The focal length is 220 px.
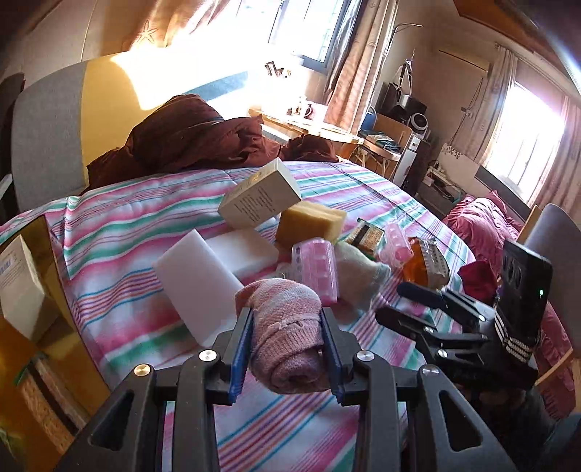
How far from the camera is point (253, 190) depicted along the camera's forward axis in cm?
25.5

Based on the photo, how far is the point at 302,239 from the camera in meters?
0.282

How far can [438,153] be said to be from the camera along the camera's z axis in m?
2.112

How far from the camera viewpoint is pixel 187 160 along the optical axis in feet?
1.203

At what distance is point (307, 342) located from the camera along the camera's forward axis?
0.093 m

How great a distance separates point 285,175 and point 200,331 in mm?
194

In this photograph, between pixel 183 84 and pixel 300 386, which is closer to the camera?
pixel 300 386

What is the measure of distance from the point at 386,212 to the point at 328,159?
27.3 cm

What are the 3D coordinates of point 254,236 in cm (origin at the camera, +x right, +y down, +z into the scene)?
(-3.8, -2.2, 27.1)

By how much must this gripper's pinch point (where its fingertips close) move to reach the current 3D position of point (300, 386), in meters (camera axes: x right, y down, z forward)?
(0.007, 0.027, -0.040)

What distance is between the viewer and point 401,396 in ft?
0.201

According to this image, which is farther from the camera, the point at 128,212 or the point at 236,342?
the point at 128,212

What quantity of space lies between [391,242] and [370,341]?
0.157m

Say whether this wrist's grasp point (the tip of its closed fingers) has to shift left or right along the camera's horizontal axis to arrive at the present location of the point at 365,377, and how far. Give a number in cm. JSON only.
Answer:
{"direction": "right", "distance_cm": 2.9}

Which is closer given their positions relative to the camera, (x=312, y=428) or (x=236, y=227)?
(x=312, y=428)

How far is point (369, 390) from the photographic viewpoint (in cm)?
5.7

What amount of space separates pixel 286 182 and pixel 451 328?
1.033ft

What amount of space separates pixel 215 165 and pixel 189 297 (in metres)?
0.338

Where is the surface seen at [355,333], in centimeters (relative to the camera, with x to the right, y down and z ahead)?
(7.4, 8.5, 21.9)

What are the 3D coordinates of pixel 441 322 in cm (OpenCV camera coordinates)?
(22.6, 10.0, 25.6)

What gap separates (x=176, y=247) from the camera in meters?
0.199

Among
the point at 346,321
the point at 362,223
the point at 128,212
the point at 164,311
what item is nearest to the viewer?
the point at 164,311

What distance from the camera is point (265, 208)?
27.1 centimetres

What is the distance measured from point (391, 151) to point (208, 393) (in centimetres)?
198.3

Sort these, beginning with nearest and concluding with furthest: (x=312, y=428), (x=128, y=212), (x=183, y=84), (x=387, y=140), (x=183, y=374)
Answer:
(x=183, y=374), (x=312, y=428), (x=128, y=212), (x=183, y=84), (x=387, y=140)

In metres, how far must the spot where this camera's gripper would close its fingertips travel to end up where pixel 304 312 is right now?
0.026

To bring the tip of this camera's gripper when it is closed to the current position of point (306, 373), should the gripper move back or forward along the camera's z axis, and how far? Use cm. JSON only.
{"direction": "back", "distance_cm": 4.4}
